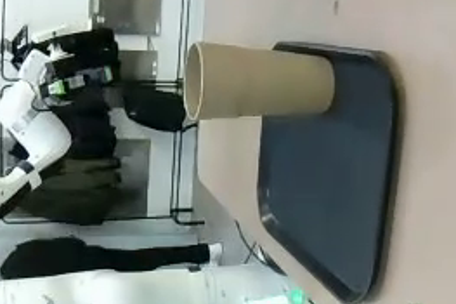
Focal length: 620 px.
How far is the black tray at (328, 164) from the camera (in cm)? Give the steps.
Actual size ≈ 26.5 cm
Edge pixels: (314, 275), (341, 49)
Size in the image = √((341 − 314)² + (275 − 49)²) = 228 px
Depth = focal length × actual size ÷ size in the image = 620 × 26.5 ÷ 228 = 72.1 cm
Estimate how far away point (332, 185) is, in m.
0.704
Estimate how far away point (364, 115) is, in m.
0.629
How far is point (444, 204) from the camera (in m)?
0.501
